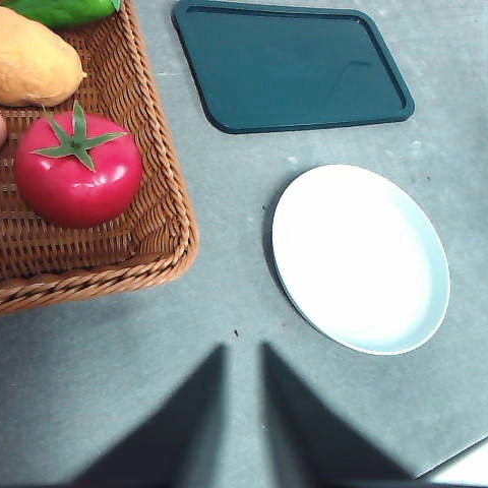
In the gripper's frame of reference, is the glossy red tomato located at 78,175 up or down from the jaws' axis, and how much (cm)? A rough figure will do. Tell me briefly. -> Moving 1 centimeter up aligns it.
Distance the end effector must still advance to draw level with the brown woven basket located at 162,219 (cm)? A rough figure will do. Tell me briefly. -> 22 centimeters along the approach axis.
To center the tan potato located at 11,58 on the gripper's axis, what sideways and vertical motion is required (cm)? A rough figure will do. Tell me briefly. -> Go 16 centimeters left and 8 centimeters up.
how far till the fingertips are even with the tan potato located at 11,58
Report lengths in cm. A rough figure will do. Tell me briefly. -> Around 24 centimeters forward.
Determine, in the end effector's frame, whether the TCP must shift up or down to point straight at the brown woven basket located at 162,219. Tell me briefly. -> It's down.
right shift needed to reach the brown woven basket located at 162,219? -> No
